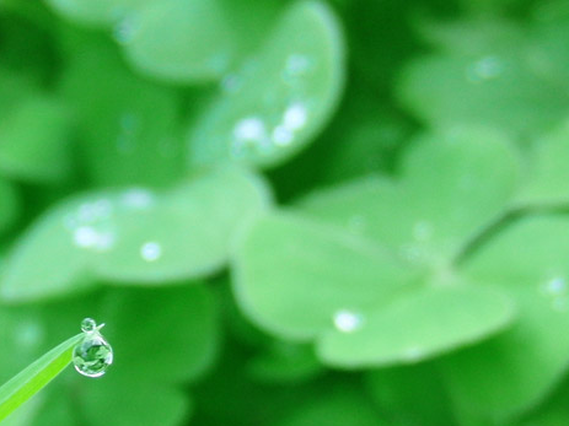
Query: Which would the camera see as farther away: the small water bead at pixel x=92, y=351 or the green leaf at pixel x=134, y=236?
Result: The green leaf is deeper.
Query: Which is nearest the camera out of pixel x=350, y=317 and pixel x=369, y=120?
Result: The closer one is pixel x=350, y=317.
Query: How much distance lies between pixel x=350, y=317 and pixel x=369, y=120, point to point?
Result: Around 0.028 m, point to point.
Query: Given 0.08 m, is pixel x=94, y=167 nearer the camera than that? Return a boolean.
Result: False
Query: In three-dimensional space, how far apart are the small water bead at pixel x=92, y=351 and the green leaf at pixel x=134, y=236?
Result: They're about 0.033 m apart.
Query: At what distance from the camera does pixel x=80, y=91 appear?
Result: Approximately 0.117 m.
